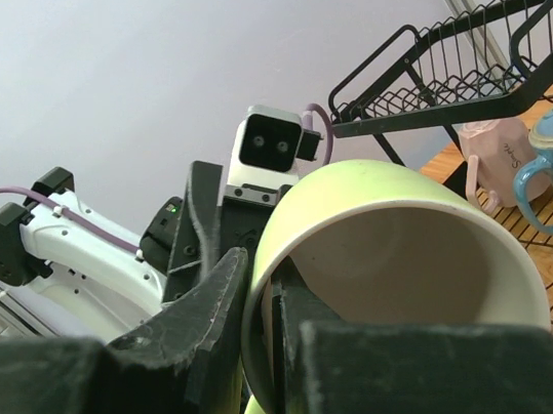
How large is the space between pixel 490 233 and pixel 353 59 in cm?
78.8

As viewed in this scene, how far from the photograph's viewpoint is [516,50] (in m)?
0.297

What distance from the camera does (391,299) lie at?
0.552 ft

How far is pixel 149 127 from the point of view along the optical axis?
802 mm

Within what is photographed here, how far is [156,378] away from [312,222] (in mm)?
69

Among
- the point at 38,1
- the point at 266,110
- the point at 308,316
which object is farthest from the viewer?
the point at 38,1

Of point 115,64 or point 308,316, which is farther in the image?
point 115,64

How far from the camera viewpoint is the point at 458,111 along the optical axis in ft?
1.127

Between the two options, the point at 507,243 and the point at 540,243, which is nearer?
the point at 507,243

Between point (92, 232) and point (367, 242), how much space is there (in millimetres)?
346

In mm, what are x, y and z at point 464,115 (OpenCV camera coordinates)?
(146, -71, 340)

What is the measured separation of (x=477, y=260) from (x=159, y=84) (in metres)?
0.743

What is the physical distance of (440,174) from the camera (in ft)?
2.609

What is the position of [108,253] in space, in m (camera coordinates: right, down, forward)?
(-0.164, 0.045, 0.428)

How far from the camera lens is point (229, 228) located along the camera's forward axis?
1.024 feet

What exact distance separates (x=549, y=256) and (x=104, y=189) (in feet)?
2.325

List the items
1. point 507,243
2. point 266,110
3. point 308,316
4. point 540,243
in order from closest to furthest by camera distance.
point 308,316 → point 507,243 → point 266,110 → point 540,243

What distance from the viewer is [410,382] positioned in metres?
0.032

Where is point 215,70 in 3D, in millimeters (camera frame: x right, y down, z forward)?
(-110, -249, 800)

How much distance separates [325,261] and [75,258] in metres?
0.341

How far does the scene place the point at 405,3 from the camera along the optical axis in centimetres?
83.2

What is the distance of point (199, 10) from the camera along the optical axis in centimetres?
77.2

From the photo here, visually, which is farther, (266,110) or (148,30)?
(148,30)
